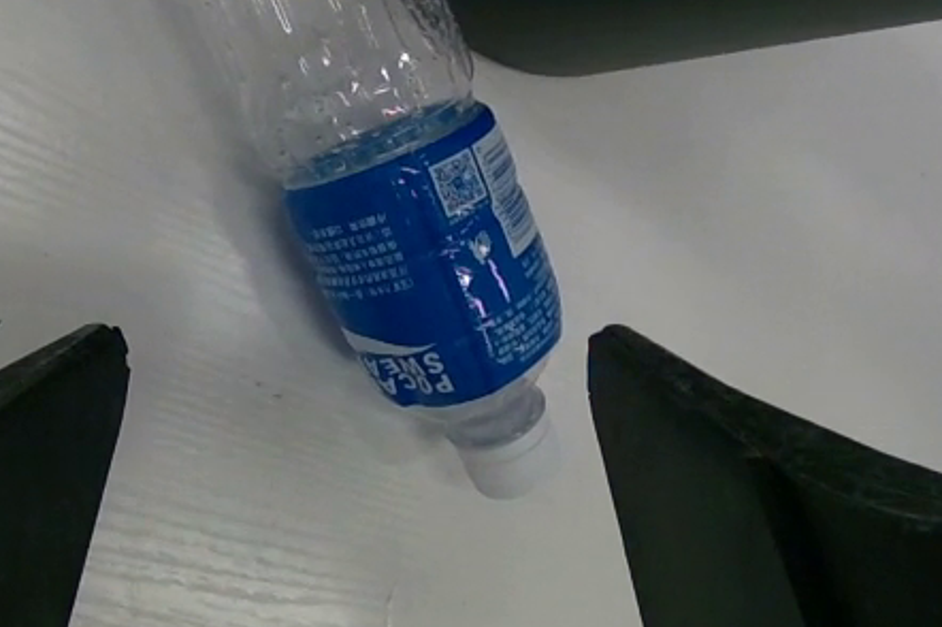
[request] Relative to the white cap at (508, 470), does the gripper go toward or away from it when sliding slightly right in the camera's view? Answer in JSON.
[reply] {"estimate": "toward"}
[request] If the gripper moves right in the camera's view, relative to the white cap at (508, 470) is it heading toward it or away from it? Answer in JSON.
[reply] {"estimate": "toward it"}
